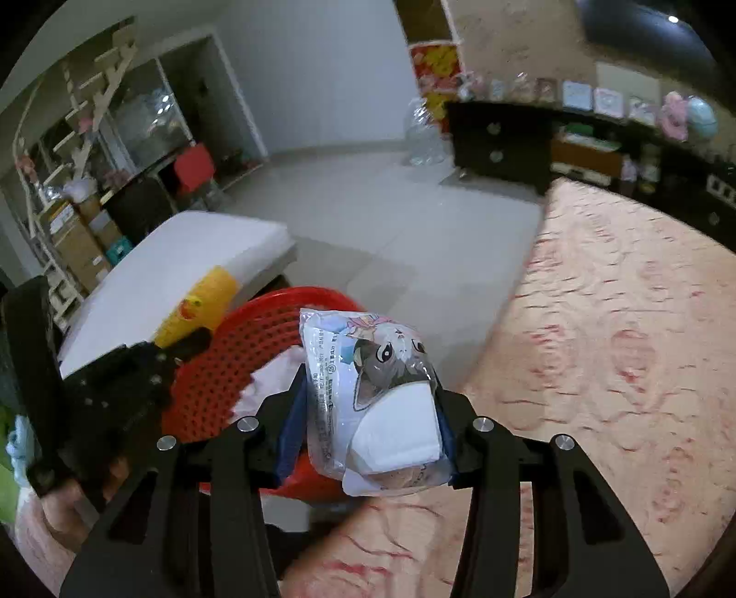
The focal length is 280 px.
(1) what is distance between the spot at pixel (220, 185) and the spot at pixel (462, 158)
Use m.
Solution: 3.153 metres
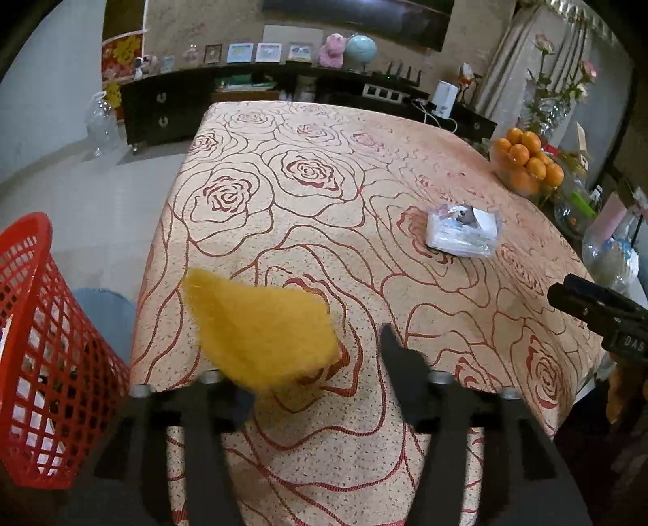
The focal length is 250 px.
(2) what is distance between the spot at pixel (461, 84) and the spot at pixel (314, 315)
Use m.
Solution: 2.032 metres
